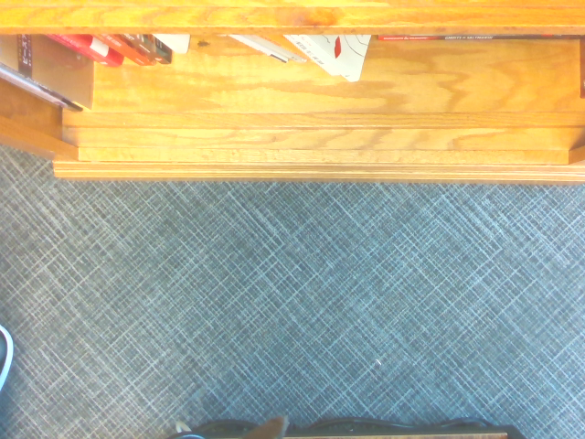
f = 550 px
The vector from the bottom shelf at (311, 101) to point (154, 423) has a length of 592 mm.
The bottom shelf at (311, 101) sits 832 mm from the camera.
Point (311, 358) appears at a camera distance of 942 mm.
